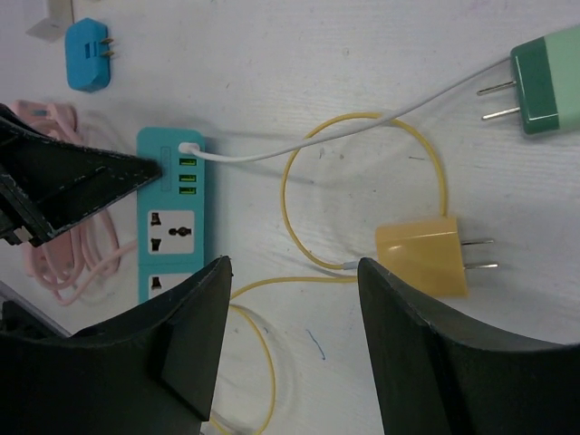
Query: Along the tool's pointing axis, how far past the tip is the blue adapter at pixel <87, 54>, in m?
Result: 0.276
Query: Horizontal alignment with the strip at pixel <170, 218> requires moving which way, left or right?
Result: left
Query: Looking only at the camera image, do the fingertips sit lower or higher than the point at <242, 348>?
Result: higher
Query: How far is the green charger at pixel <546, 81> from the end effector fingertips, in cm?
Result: 13.4
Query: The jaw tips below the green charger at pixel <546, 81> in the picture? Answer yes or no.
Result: yes
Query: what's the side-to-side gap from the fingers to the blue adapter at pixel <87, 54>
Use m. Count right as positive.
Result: -0.211
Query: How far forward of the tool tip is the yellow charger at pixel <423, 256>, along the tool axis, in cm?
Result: 2.2
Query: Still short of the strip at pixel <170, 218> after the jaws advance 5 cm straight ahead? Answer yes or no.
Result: yes
